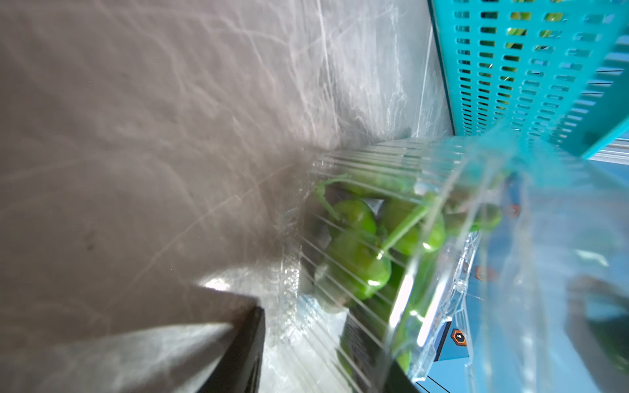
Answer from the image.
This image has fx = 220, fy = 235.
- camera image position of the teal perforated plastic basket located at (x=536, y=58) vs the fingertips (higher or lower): Higher
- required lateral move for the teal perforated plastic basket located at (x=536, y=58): Right
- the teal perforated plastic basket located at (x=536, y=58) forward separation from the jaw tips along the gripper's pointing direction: 0.08 meters
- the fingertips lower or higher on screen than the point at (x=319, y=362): Higher
